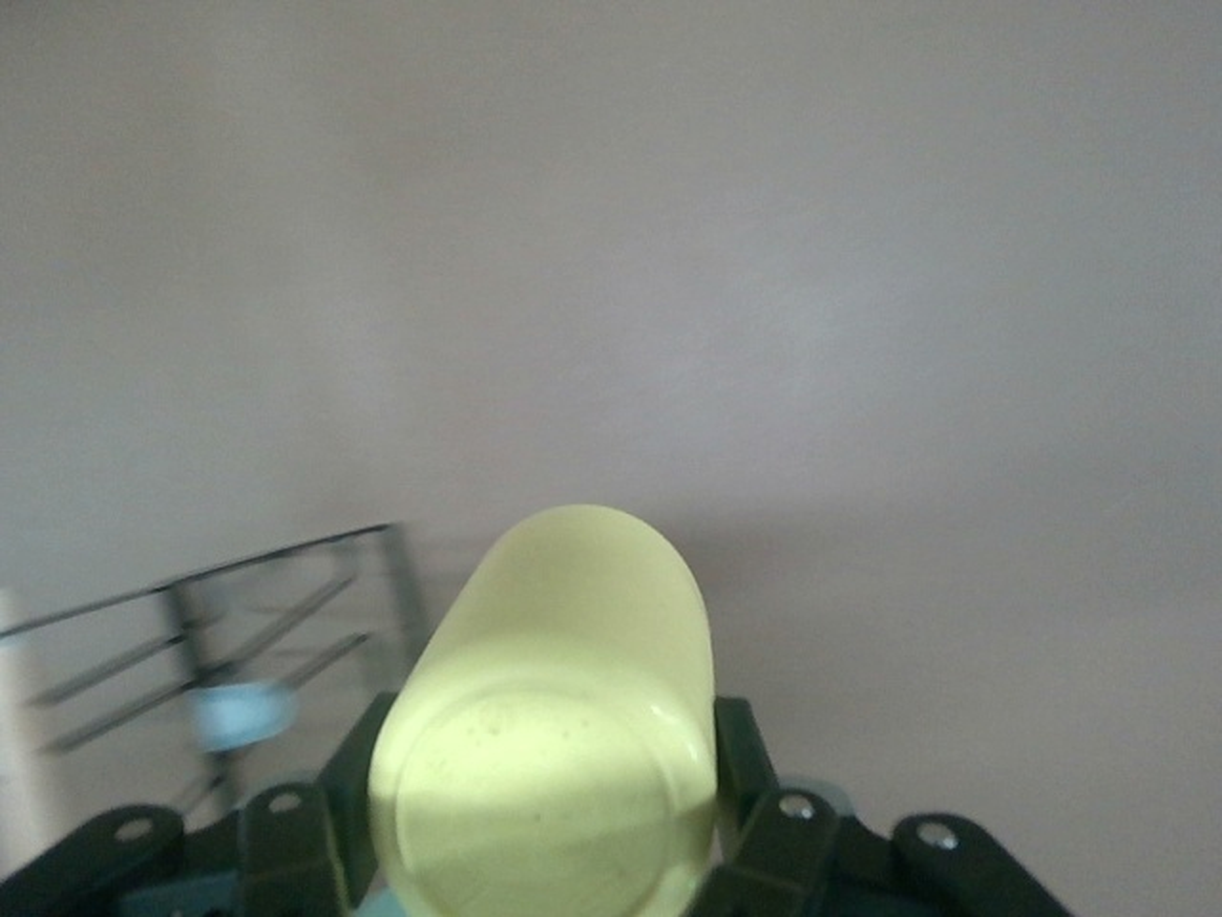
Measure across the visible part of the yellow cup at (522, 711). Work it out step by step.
Actual span ≈ 5.3 cm
Edge pixels: (390, 711), (711, 711)
Span in the image = 711 − 390 = 321 px
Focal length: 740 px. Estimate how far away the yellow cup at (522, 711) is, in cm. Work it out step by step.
Depth = focal length × actual span ÷ span in the image = 740 × 5.3 ÷ 321 = 12.2 cm
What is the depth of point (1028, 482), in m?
0.355
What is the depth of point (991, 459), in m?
0.356
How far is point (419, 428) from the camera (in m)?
0.385
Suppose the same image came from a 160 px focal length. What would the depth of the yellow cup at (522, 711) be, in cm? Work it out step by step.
Depth = focal length × actual span ÷ span in the image = 160 × 5.3 ÷ 321 = 2.6 cm
